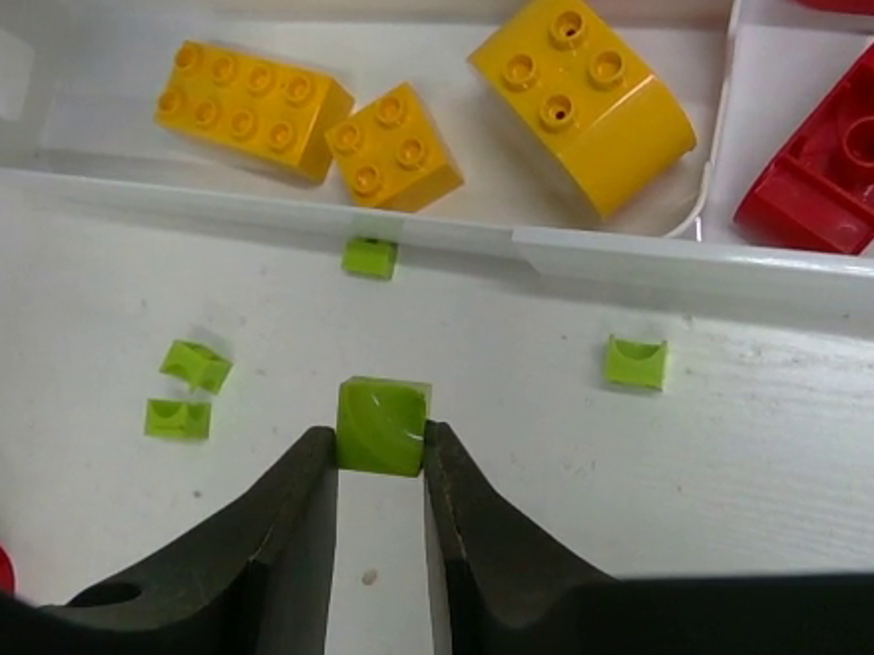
Distance between the white tray seen at (x=100, y=4) and the yellow brick seen at (x=566, y=74) please
Report lengths in cm.
Answer: around 20.4 cm
Give the true size of the yellow brick seen at (x=566, y=74) along its longest axis. Report lengths in cm.
Answer: around 5.8 cm
How broad is the yellow brick seen at (x=566, y=74)? Report lengths in cm.
Answer: around 3.2 cm
Tell me the distance from the camera to the yellow brick seen at (x=566, y=74). Report lengths in cm.
Answer: around 20.4 cm
